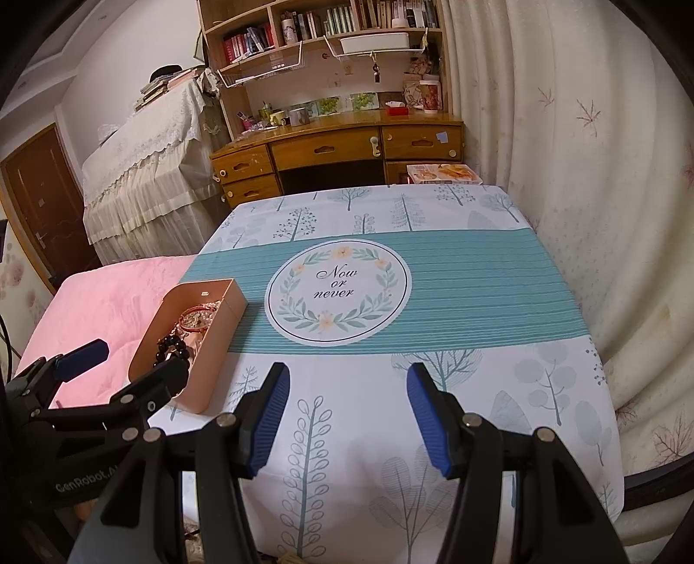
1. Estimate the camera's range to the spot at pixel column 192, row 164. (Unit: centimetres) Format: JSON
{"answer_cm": 106.7}
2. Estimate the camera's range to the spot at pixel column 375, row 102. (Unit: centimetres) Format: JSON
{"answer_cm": 120.6}
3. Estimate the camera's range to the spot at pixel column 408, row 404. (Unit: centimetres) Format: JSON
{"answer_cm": 23.3}
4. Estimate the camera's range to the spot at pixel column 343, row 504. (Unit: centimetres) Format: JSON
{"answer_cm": 17.6}
